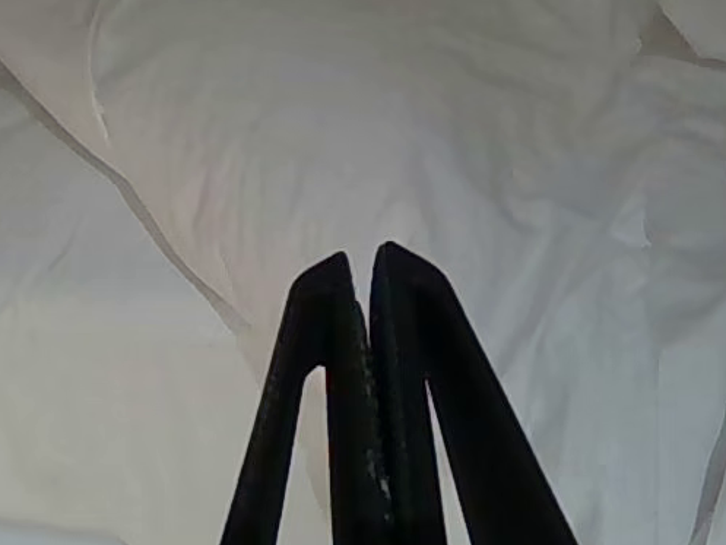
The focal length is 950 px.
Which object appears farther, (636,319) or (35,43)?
(35,43)

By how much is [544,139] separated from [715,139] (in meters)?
0.10

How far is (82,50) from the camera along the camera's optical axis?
469 mm

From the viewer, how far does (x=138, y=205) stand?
0.49 meters

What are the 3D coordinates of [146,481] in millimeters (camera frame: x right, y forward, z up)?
(-124, 531, -119)

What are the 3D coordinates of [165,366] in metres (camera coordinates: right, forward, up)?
(-0.101, 0.479, -0.048)

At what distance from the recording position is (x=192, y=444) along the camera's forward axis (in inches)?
19.95

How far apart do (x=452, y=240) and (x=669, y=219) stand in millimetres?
115

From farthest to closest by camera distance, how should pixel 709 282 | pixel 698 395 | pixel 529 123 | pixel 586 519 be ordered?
pixel 529 123 → pixel 709 282 → pixel 698 395 → pixel 586 519

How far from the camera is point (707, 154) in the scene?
0.50m

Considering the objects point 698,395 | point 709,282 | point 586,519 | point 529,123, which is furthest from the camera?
point 529,123

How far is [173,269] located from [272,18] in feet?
0.43

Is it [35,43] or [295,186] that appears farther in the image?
[35,43]

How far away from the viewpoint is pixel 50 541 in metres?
0.58

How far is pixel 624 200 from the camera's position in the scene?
17.85 inches

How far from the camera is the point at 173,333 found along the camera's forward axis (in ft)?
1.54

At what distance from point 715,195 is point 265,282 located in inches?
8.66

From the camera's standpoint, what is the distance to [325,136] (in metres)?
0.42

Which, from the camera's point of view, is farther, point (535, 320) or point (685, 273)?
point (685, 273)

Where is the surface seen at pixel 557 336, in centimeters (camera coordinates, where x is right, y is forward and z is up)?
(7.6, 38.8, -2.6)

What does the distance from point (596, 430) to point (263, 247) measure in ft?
0.51

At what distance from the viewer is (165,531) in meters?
0.55

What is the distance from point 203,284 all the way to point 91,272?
0.200 feet
